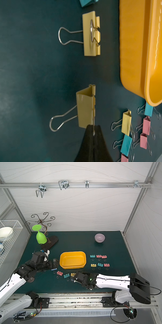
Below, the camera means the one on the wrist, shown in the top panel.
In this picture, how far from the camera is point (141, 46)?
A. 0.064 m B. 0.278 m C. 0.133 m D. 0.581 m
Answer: C. 0.133 m
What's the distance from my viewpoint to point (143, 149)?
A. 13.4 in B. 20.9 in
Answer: A. 13.4 in
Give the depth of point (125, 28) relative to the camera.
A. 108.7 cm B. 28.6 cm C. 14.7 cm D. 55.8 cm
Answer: C. 14.7 cm
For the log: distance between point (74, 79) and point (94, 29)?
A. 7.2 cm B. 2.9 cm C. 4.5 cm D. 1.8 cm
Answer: A. 7.2 cm
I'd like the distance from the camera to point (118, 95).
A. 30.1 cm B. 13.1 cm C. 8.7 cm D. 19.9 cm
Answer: D. 19.9 cm
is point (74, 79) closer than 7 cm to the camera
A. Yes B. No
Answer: B. No
